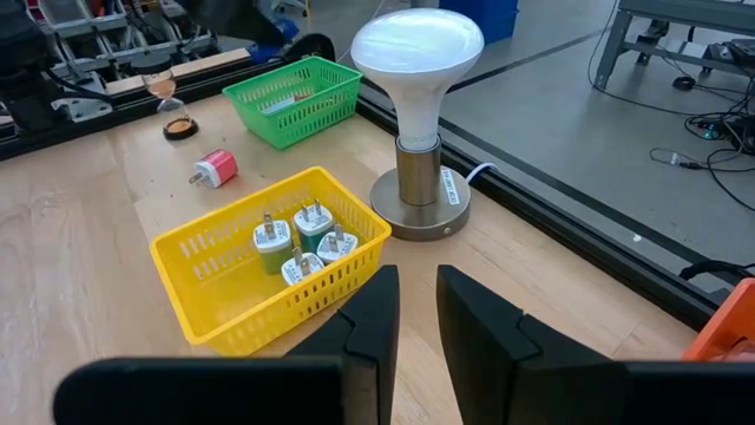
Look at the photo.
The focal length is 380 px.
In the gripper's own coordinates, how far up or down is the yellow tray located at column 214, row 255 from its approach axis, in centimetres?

Down: 9.0 centimeters

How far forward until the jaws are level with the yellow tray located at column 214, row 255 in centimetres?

19.1 centimeters

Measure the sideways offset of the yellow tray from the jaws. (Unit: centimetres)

Left: 15.0 centimeters

